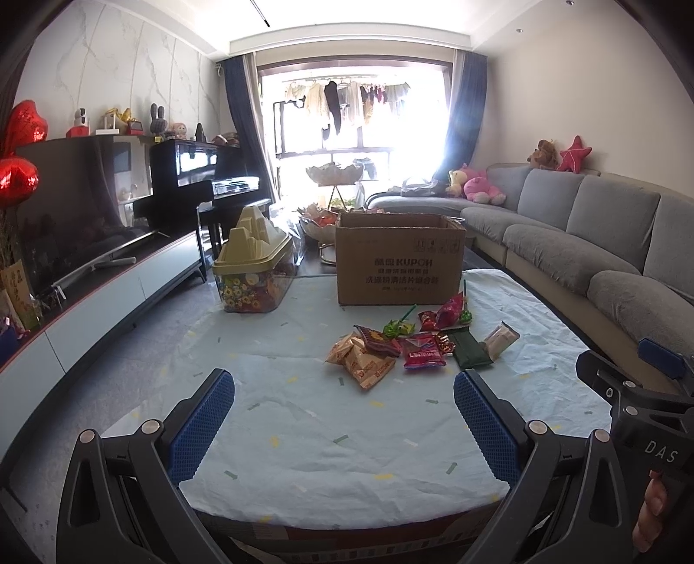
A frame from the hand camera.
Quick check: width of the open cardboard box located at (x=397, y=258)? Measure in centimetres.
23.0
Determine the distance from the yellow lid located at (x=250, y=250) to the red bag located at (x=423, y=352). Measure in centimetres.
33.7
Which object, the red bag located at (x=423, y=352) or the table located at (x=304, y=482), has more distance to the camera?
red bag
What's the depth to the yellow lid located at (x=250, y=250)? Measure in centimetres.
45.6
